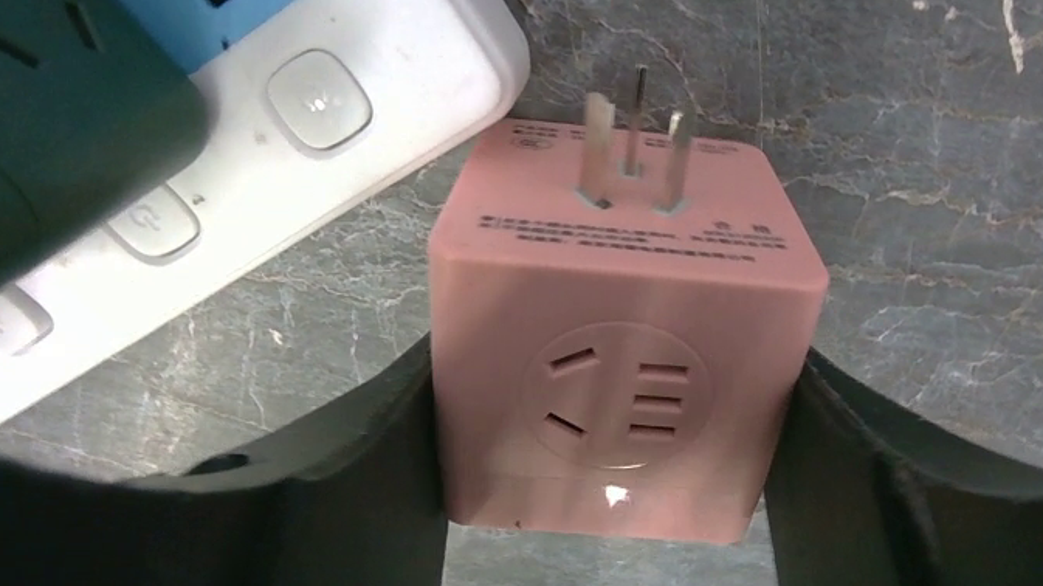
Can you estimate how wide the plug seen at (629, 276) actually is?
5.8 cm
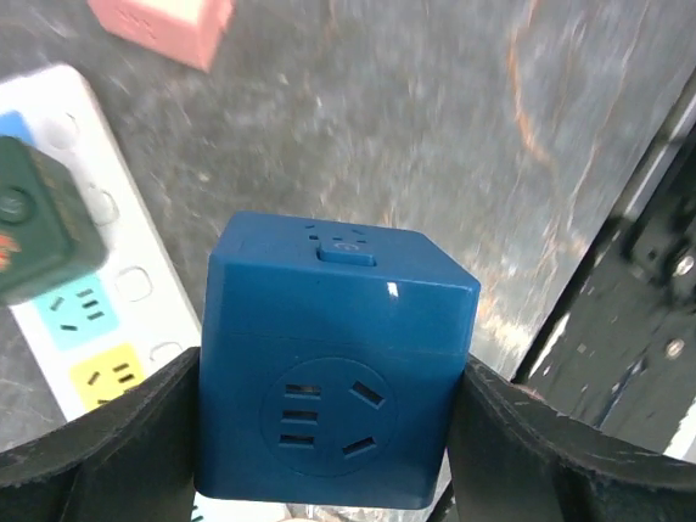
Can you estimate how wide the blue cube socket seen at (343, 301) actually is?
5.7 cm
